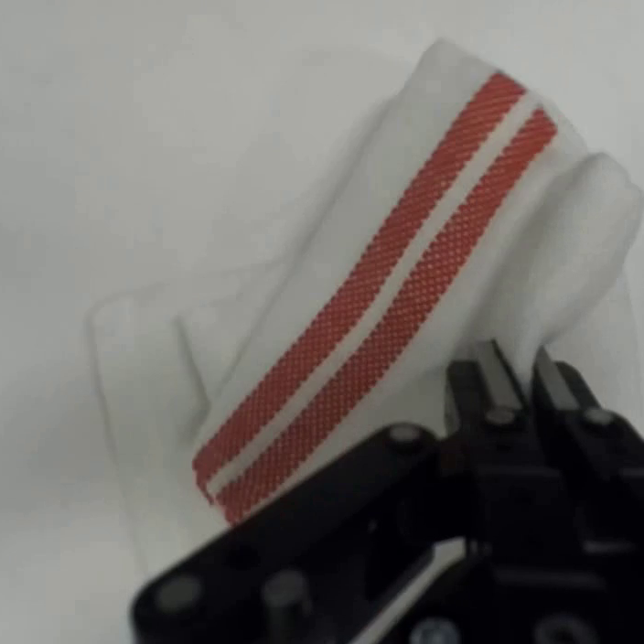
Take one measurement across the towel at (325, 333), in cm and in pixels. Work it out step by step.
True span: about 19.0 cm
Endpoints: (125, 492), (577, 134)
Apparent span = sqrt((577 - 125)^2 + (492 - 134)^2) = 577 px
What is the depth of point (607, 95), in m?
0.25
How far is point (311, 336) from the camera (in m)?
0.21
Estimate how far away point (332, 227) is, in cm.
21.1
